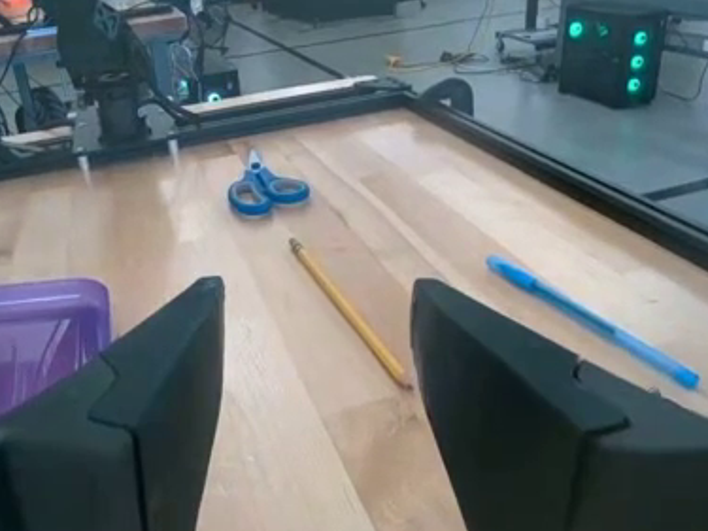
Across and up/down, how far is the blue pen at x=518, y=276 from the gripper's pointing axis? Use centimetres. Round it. 16 cm to the right and 13 cm down.
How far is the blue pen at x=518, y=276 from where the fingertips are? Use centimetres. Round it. 34 cm.
